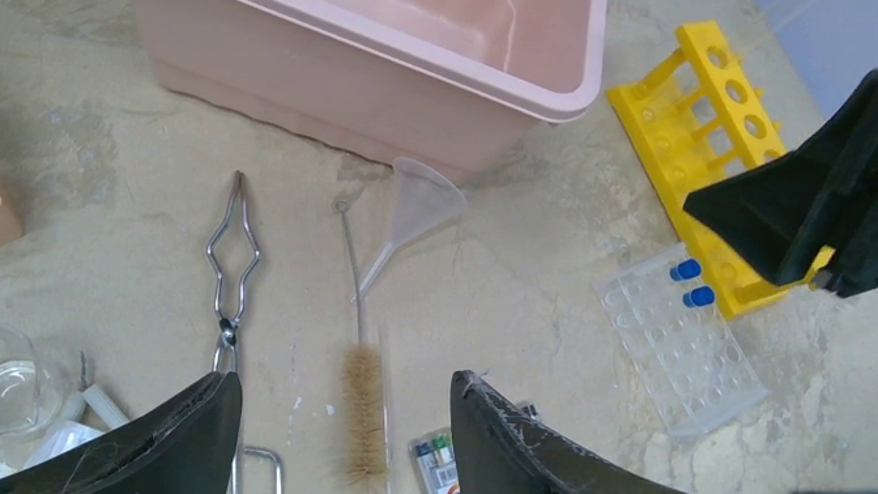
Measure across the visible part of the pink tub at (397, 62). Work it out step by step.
Actual size ≈ 28.7 cm
Edge pixels: (157, 76), (600, 76)
Size in the image = 600 - 157 = 443 px
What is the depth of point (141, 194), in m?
0.375
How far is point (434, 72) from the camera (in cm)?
29.6
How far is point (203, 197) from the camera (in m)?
0.386
